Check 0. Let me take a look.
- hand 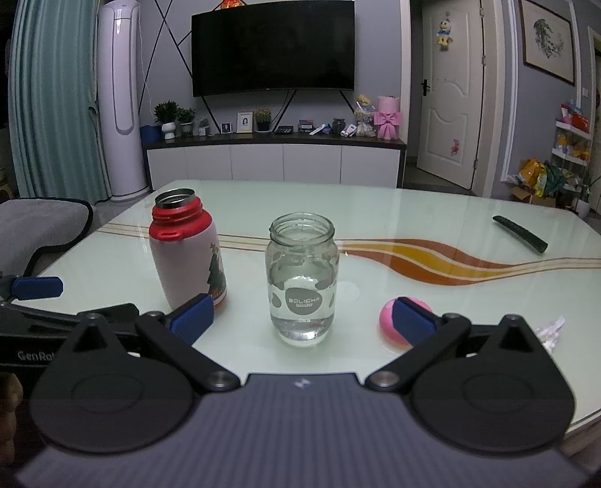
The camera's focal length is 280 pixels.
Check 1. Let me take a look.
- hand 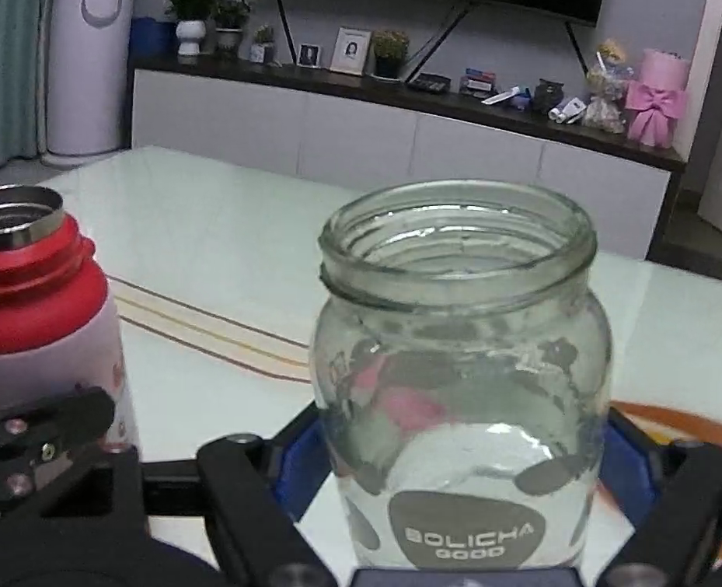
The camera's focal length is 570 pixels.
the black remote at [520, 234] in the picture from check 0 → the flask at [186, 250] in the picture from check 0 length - 592 millimeters
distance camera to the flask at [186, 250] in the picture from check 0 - 253 millimeters
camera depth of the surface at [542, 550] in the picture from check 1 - 107 millimeters
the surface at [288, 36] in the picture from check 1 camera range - 1946 millimeters
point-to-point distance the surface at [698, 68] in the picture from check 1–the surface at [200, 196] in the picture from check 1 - 1640 millimeters
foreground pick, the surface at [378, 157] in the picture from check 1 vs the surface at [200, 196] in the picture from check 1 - the surface at [200, 196] in the picture from check 1
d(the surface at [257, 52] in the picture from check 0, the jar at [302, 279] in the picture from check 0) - 1892 millimeters
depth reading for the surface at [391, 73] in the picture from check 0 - 1644 millimeters
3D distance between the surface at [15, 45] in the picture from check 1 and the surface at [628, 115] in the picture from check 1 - 2215 millimeters
